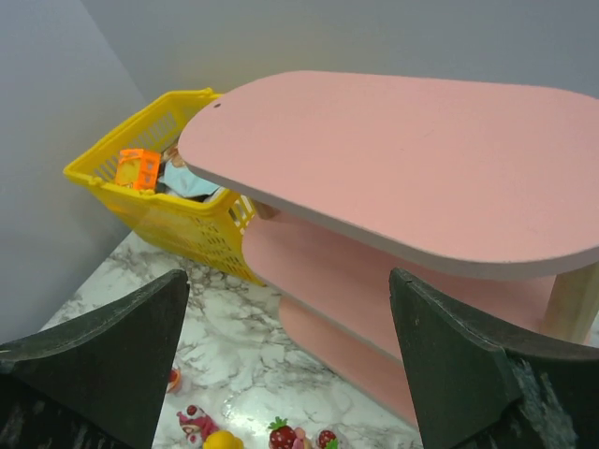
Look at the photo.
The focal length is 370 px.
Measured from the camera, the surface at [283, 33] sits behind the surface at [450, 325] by 59 centimetres.
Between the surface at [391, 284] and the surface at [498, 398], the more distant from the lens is the surface at [391, 284].
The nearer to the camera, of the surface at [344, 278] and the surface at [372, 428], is the surface at [344, 278].
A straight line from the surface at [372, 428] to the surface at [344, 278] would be 22 centimetres long.
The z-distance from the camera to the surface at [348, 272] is 41 centimetres.
